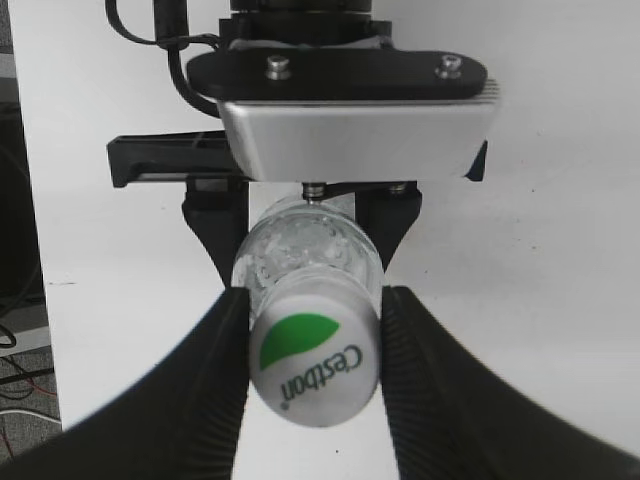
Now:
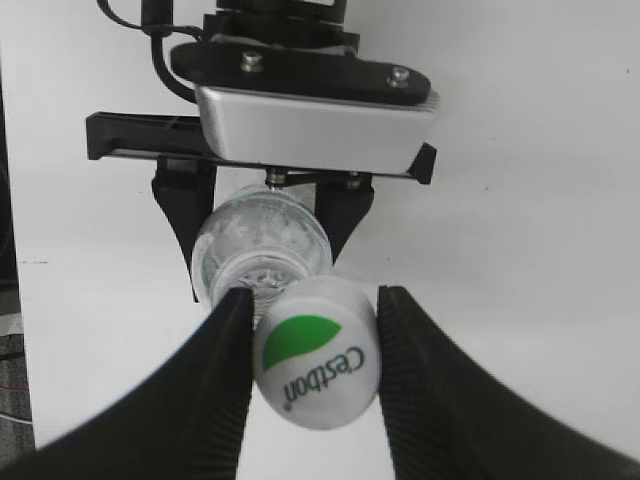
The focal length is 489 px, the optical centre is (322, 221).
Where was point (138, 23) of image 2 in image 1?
[152, 38]
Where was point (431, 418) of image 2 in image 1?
on the gripper
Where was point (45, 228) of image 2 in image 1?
[71, 250]
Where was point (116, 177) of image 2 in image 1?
[138, 196]
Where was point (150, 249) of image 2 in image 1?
[174, 268]
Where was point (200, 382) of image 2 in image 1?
on the gripper
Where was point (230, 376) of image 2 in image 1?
on the gripper
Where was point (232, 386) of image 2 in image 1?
on the gripper
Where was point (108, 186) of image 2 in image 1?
[130, 205]
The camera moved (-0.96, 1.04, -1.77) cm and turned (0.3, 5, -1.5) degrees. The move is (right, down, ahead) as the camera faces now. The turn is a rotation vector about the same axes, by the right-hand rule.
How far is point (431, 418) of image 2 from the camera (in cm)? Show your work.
Same point in image 1: it moves with the camera, so can't triangulate
Estimated depth ≈ 7.3 cm
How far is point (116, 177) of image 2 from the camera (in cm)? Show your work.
Same point in image 1: (138, 196)
Lens distortion: small
With the camera's turn undone = (138, 196) rotated by (-0.3, -5, 1.5) degrees = (88, 192)
Shift in x = 88 - 116 = -28 px
Pixels from centre = 88 - 322 = -234 px
Depth = (focal length * move right - pixels from centre * move ahead) / shift = (489 * (-0.96) - (-234) * (-1.77)) / (-28) = (-469.44 - 414.18) / (-28) = -883.62 / (-28) = 31.6 cm
